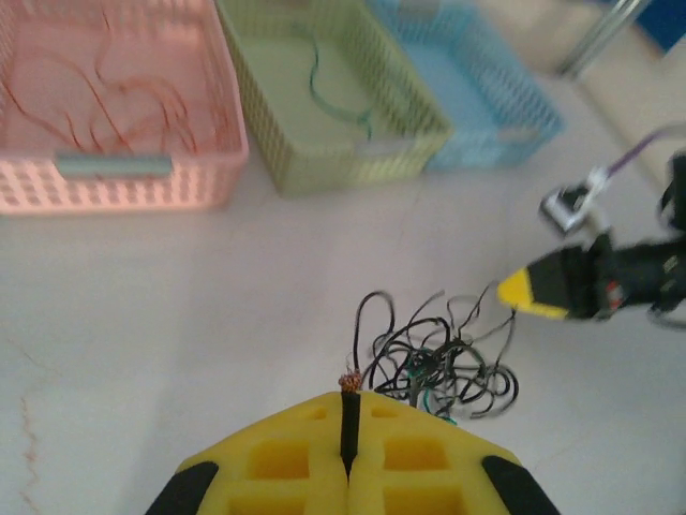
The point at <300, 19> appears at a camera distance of 0.584 meters.
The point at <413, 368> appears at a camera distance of 0.393 meters.
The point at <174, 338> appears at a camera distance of 0.345 meters.
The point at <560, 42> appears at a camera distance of 0.829 meters.
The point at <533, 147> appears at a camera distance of 0.592 meters.
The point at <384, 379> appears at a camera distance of 0.384 meters.
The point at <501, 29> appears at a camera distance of 0.763 meters.
